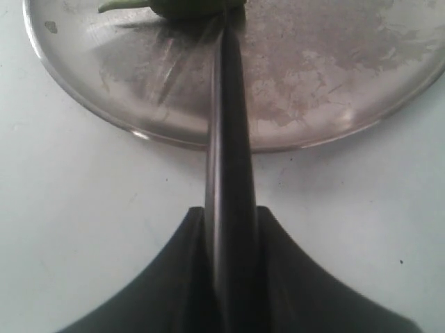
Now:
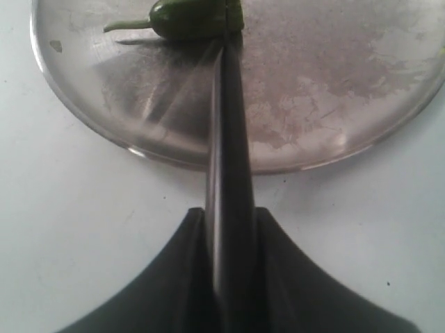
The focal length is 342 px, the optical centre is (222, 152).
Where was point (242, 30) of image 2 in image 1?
[244, 4]
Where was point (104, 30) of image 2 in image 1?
[99, 10]
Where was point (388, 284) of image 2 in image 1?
[401, 262]
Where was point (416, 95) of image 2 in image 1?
[429, 64]
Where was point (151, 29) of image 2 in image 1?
[149, 8]
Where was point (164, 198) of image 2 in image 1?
[168, 180]
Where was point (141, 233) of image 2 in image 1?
[146, 216]
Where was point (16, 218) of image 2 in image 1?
[20, 204]
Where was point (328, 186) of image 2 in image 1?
[336, 163]
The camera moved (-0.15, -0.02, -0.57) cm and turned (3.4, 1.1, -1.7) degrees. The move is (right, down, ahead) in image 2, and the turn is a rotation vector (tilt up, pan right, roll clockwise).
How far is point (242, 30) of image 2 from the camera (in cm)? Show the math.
Same point in image 1: (244, 4)
Lens distortion: small
Without the rotation = (244, 4) rotated by (-3.4, -1.1, 1.7) degrees = (241, 28)
Parallax in y = 28 - 30 = -2 px, too small to triangulate
Depth ≈ 23.7 cm
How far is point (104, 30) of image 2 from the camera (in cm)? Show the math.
Same point in image 1: (99, 10)
Lens distortion: small
Without the rotation = (99, 10) rotated by (-3.4, -1.1, 1.7) degrees = (98, 29)
Parallax in x = 98 - 104 = -6 px, too small to triangulate
Depth ≈ 23.1 cm
